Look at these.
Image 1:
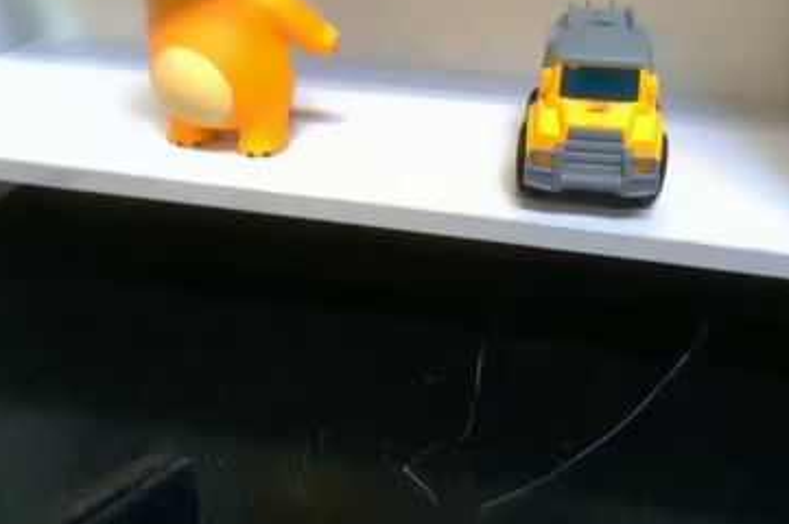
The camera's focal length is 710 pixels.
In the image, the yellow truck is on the right.
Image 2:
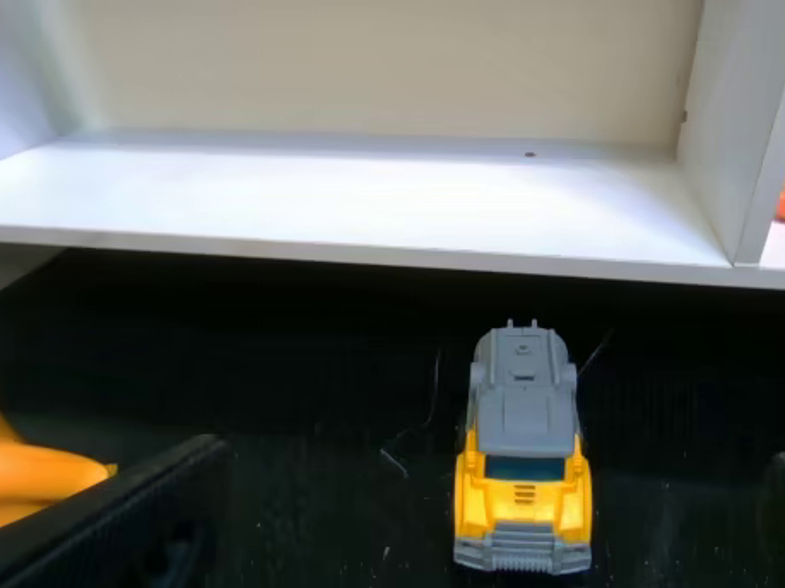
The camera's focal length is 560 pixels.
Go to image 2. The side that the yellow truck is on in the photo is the right.
